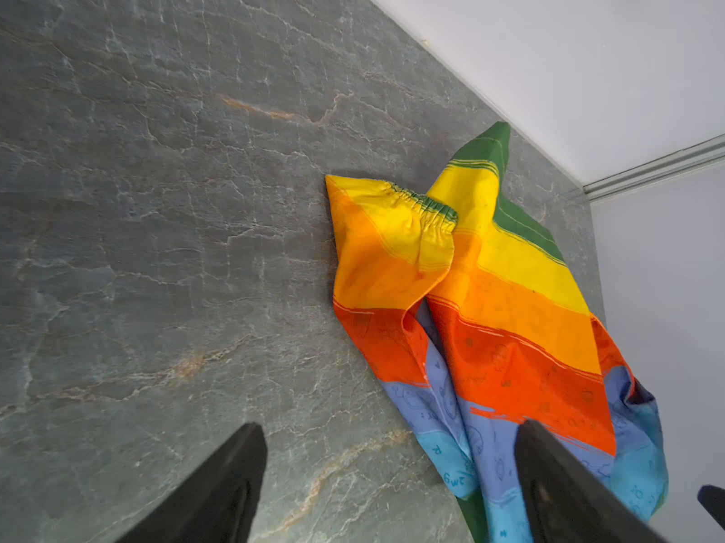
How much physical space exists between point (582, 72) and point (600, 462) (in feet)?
1.556

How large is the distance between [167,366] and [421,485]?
8.42 inches

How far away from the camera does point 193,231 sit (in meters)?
0.197

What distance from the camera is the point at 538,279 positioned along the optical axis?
0.285 m

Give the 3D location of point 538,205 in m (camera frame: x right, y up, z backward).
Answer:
(0.289, 0.102, -0.477)

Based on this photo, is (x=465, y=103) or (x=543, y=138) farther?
(x=543, y=138)

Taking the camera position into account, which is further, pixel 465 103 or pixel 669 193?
pixel 669 193

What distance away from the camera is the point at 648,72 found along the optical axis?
0.406 meters

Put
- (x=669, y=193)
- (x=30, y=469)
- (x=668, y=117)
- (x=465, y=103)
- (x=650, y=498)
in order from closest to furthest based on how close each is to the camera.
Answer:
(x=30, y=469) < (x=650, y=498) < (x=465, y=103) < (x=668, y=117) < (x=669, y=193)

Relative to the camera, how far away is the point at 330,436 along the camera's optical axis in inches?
8.76

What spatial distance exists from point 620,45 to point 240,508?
0.589 meters

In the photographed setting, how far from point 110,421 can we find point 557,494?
0.643 feet

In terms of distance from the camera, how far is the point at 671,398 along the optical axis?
49.6cm

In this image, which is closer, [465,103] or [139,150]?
[139,150]

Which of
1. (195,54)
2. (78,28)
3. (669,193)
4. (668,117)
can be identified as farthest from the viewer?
(669,193)

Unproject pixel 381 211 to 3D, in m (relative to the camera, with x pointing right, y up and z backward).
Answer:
(0.016, 0.043, -0.234)

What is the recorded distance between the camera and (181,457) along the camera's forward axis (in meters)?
0.175

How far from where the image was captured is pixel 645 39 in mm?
368

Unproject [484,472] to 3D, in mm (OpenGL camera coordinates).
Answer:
(83, -127, -202)

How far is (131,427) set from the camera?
0.547ft

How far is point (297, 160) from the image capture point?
245 millimetres

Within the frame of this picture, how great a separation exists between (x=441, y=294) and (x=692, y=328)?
0.593 m

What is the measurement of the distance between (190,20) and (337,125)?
0.119m
